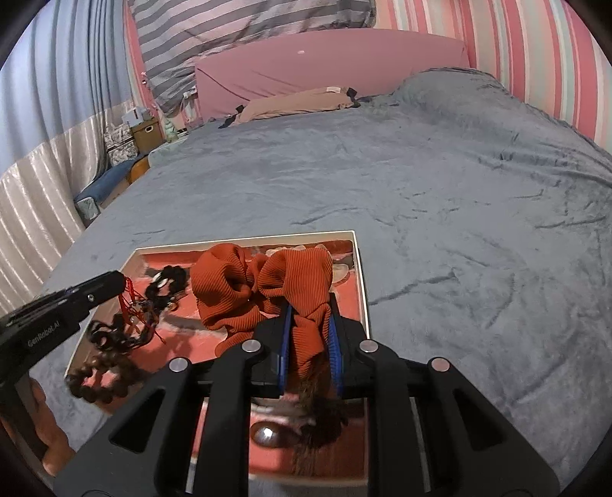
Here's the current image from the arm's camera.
1. Tell me if pixel (199, 99) is farther away than the orange scrunchie seen at (264, 291).
A. Yes
B. No
A. Yes
2. Out of pixel (488, 224) and pixel (289, 401), which is closer in?
A. pixel (488, 224)
B. pixel (289, 401)
B. pixel (289, 401)
3. distance camera pixel (469, 229)
A. 0.128 meters
B. 0.405 meters
C. 0.276 meters
D. 0.188 meters
C. 0.276 meters
